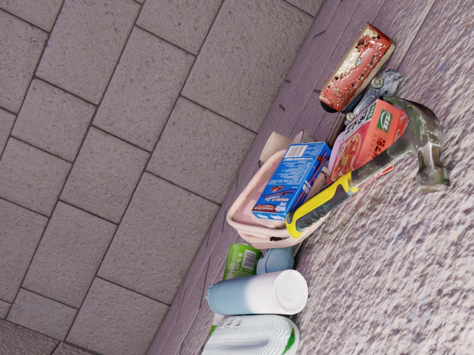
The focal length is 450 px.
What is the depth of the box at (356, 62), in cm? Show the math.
Edges: (383, 32), (326, 111)
True span ≈ 19.1 cm
Span in the image = √((383 - 326)² + (111 - 32)²) = 97 px
Distance = focal length × true span / span in the image = 450 × 19.1 / 97 = 88.6 cm
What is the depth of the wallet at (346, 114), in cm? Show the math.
Edges: (366, 89), (327, 143)
True span ≈ 12.3 cm
Span in the image = √((366 - 327)² + (143 - 89)²) = 67 px
Distance = focal length × true span / span in the image = 450 × 12.3 / 67 = 82.6 cm
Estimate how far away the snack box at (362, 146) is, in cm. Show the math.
Edges: (327, 182), (404, 112)
True span ≈ 15.2 cm
Span in the image = √((404 - 327)² + (182 - 112)²) = 104 px
Distance = focal length × true span / span in the image = 450 × 15.2 / 104 = 65.8 cm
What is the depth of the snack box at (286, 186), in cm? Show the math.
Edges: (314, 142), (269, 219)
True span ≈ 15.5 cm
Span in the image = √((314 - 269)² + (219 - 142)²) = 89 px
Distance = focal length × true span / span in the image = 450 × 15.5 / 89 = 78.4 cm
